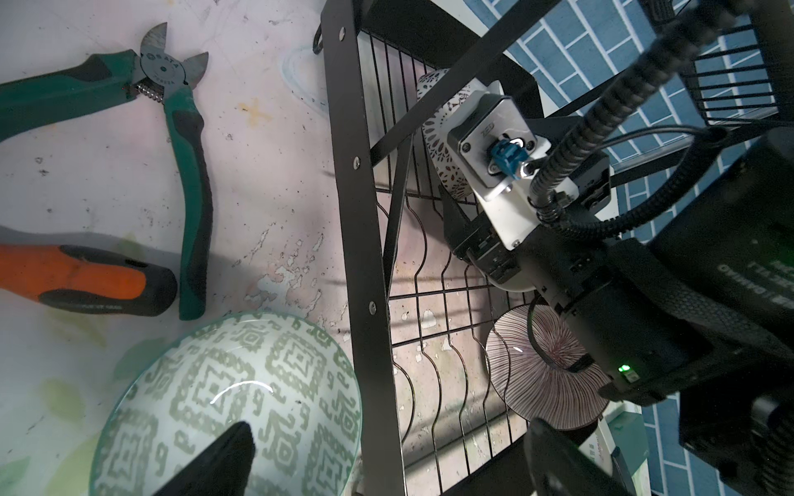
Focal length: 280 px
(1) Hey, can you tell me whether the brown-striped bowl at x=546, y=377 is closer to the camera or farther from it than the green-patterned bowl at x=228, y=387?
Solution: farther
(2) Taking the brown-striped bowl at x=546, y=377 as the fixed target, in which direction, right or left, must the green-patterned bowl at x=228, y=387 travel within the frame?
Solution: right
